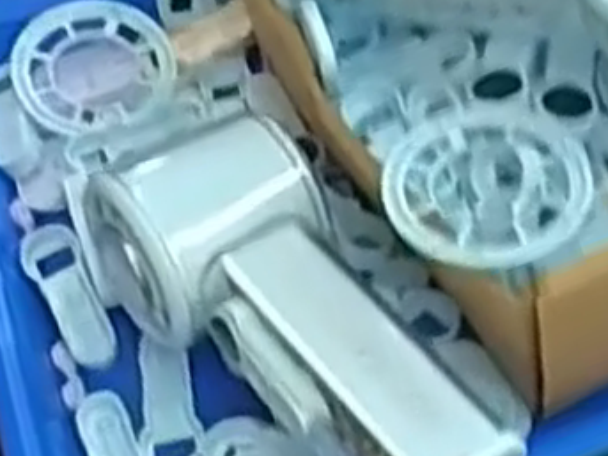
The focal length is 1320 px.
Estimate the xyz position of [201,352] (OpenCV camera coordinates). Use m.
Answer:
(-0.031, 0.038, 0.410)

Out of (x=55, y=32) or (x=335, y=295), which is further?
(x=55, y=32)

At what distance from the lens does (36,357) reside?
42.4cm

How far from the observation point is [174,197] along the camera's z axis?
1.323 ft

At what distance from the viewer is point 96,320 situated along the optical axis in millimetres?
438

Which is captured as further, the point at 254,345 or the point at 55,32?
the point at 55,32

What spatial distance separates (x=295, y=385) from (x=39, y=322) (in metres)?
0.107

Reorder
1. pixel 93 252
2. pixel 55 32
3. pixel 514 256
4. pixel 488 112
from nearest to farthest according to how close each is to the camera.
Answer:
1. pixel 514 256
2. pixel 488 112
3. pixel 93 252
4. pixel 55 32

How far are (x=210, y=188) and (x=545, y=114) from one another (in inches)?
4.10

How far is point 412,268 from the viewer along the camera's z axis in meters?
0.433

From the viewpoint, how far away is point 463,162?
1.249 ft

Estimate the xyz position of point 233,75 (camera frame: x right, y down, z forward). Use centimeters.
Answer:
(-2.6, -5.7, 49.6)

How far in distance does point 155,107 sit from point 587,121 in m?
0.173

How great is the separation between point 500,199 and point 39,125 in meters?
0.190

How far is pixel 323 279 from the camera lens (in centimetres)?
39.0

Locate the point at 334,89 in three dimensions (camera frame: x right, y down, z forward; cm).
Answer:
(0.9, -4.3, 41.0)

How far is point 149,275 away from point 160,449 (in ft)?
0.179

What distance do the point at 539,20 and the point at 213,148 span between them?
108 mm

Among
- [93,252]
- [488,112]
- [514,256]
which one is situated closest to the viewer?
[514,256]

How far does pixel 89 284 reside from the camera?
0.443 meters

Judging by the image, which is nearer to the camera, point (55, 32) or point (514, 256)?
point (514, 256)

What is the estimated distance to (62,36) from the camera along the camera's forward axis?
49.8cm

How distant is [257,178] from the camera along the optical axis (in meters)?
0.410
